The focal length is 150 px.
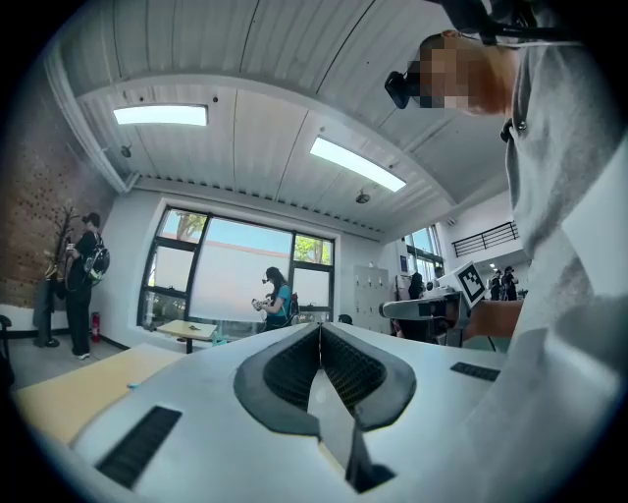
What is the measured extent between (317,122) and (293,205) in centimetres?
158.4

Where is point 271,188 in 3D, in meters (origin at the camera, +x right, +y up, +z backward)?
(-0.717, 1.011, -2.205)

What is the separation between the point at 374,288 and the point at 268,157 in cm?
262.5

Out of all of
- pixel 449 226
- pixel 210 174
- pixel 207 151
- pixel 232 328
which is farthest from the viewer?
pixel 449 226

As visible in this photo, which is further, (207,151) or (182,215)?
(182,215)

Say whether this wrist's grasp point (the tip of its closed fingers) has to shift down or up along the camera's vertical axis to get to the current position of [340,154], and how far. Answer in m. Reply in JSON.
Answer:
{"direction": "up", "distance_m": 0.955}

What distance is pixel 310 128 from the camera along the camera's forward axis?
127.7 cm

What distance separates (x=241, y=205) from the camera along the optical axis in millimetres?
2318

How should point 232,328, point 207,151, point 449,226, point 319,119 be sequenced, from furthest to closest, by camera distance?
point 449,226 > point 232,328 > point 207,151 > point 319,119

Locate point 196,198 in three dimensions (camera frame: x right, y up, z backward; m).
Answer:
(-2.038, 0.897, -2.048)

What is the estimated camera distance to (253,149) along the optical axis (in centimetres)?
151.7

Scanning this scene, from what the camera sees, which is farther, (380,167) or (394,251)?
(394,251)

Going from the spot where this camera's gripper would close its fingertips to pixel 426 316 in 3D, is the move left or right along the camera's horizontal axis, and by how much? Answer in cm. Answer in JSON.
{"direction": "right", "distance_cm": 14.9}

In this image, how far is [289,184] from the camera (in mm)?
2115

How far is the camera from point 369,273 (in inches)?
100.67

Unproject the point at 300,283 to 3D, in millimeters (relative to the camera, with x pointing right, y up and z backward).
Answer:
(-294, -610, -2765)

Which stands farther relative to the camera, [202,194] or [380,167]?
[202,194]

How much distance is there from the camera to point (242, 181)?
2035 mm

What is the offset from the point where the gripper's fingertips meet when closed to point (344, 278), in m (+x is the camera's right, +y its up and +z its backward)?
(0.552, -0.478, -2.728)

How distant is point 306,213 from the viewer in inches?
108.25

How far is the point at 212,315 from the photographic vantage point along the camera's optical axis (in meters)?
2.048

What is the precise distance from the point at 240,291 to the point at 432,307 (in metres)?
2.693

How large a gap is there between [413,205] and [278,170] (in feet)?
7.746

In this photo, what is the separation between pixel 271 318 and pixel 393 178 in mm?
2165

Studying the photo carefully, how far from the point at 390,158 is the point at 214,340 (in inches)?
134.81

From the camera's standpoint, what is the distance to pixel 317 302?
2810 mm

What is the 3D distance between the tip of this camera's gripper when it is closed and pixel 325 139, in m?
1.416
